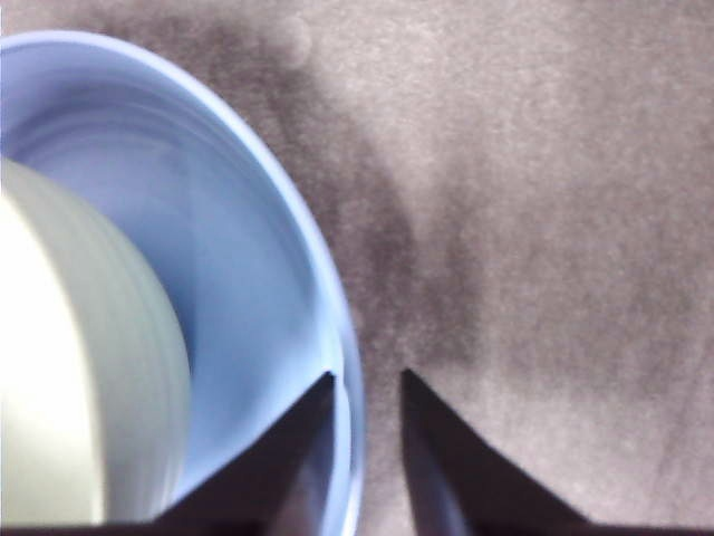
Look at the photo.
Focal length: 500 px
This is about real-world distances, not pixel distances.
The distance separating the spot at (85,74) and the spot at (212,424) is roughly 102 millimeters.
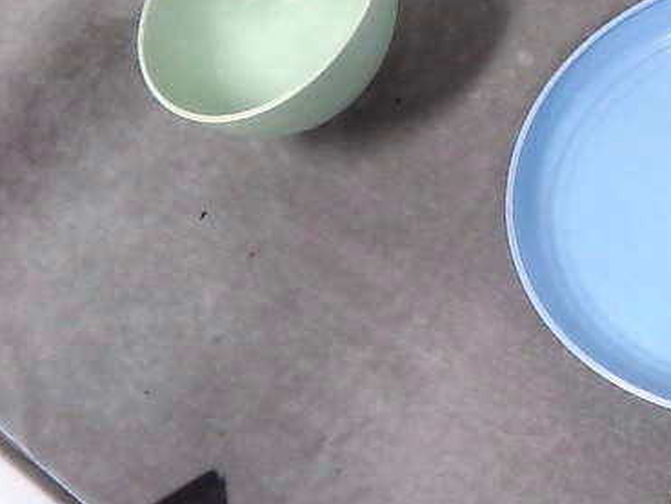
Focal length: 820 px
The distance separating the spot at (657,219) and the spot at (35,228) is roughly 356 millimeters.
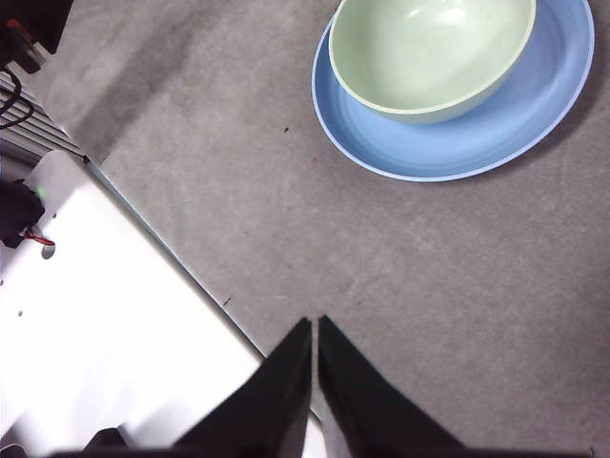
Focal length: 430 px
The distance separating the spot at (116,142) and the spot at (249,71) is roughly 164 millimeters.
